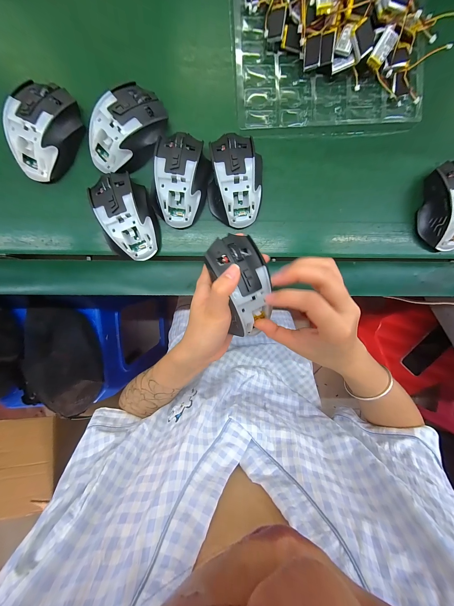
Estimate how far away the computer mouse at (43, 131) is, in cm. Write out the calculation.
Edges: (44, 83), (44, 183)
True span: about 12.8 cm
Apparent span = 183 - 83 = 100 px
Focal length: about 210 px
Distance = focal length * true span / apparent span = 210 * 12.8 / 100 = 26.9 cm
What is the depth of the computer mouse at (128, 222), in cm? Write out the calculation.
Edges: (110, 173), (141, 261)
True span: about 12.5 cm
Apparent span = sqrt((141 - 110)^2 + (261 - 173)^2) = 93 px
Distance = focal length * true span / apparent span = 210 * 12.5 / 93 = 28.2 cm
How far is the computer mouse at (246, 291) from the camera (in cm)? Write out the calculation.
Edges: (220, 238), (253, 334)
True span: about 10.7 cm
Apparent span = sqrt((253 - 220)^2 + (334 - 238)^2) = 102 px
Distance = focal length * true span / apparent span = 210 * 10.7 / 102 = 22.0 cm
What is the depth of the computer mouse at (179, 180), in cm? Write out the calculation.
Edges: (183, 132), (181, 229)
True span: about 12.7 cm
Apparent span = sqrt((183 - 181)^2 + (229 - 132)^2) = 97 px
Distance = focal length * true span / apparent span = 210 * 12.7 / 97 = 27.5 cm
